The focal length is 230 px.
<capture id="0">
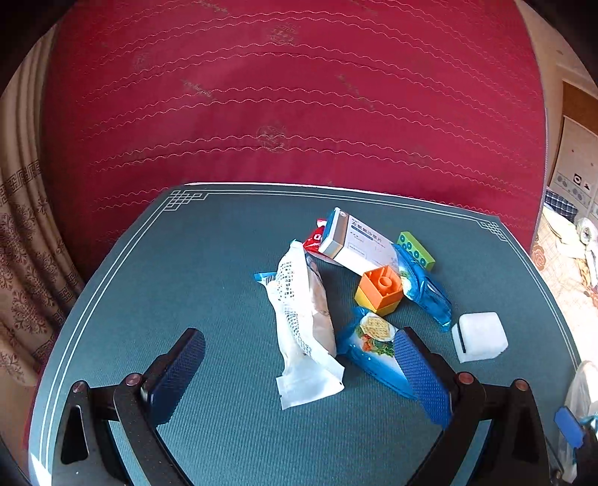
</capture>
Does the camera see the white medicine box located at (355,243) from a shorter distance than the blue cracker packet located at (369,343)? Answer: No.
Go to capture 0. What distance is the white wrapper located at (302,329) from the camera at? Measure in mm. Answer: About 155 mm.
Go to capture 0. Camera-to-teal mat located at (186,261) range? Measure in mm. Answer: About 259 mm.
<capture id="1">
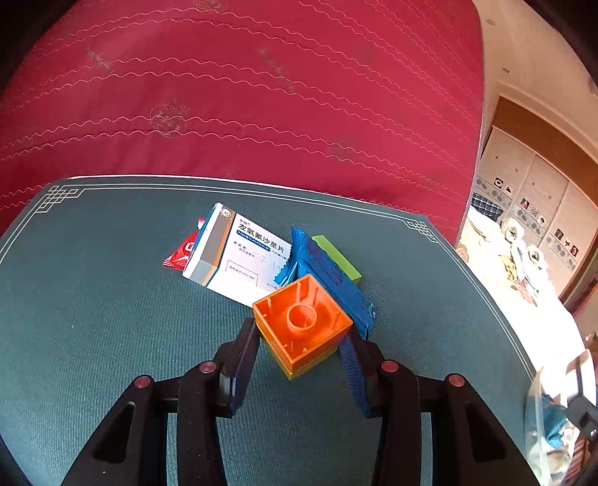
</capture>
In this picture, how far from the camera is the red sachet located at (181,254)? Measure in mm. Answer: About 162 mm.
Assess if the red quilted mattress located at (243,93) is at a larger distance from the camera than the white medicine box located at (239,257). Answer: Yes.
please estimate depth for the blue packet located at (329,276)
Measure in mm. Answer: About 162 mm.
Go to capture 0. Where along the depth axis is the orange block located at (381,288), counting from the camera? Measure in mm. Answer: About 196 mm.
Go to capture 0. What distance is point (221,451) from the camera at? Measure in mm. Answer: About 119 mm.
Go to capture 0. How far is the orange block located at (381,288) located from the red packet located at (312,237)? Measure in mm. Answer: About 103 mm.
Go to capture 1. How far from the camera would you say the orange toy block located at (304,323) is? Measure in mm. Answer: About 97 mm.
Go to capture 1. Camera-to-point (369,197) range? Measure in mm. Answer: About 475 mm.
